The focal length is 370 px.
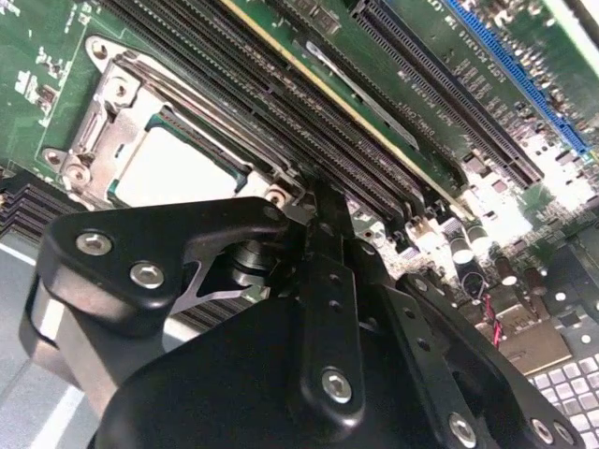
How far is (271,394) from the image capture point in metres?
0.064

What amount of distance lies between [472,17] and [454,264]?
0.109 m

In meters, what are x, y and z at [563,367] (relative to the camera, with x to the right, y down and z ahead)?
(0.110, 0.060, 0.152)

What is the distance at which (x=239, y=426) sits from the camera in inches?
2.24

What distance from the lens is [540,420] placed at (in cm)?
7.8

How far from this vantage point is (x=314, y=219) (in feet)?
0.405

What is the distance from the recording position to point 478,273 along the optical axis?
16.6 cm

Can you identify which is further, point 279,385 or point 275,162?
point 275,162

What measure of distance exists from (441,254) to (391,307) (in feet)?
0.305

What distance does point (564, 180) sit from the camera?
14.4 cm

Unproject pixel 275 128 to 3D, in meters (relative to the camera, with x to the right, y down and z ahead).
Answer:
(-0.008, -0.035, 0.139)

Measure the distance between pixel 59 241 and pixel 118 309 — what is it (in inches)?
0.67

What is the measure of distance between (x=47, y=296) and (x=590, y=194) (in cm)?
18.3

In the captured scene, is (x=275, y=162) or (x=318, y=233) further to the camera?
(x=275, y=162)

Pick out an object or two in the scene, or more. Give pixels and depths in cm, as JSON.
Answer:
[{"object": "bright square", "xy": [182, 172], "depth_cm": 14.8}]

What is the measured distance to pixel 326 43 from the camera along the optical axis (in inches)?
4.73

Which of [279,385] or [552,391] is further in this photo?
[552,391]

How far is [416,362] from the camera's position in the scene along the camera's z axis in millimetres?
75
